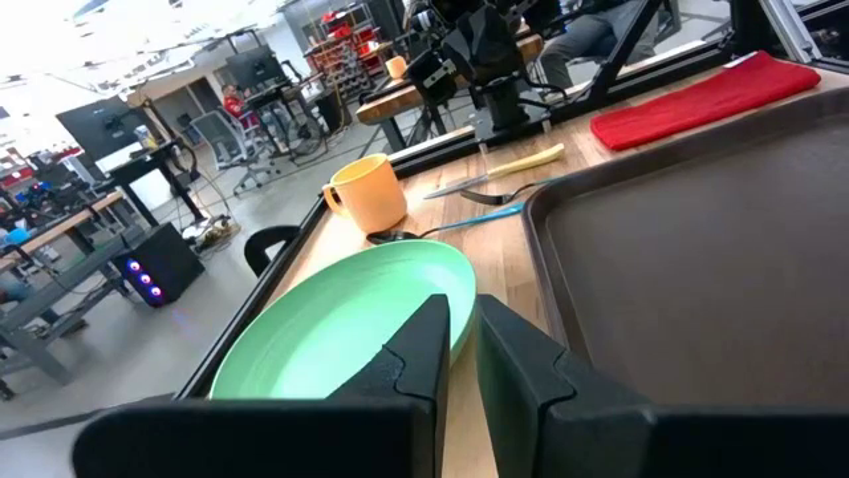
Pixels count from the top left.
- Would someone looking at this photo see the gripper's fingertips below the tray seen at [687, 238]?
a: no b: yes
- b
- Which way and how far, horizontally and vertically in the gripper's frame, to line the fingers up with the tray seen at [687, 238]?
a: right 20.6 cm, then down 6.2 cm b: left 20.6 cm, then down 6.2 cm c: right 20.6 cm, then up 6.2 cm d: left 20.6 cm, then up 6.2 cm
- a
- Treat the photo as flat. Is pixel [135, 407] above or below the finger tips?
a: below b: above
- a
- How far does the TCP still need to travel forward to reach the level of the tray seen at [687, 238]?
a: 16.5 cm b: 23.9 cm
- b
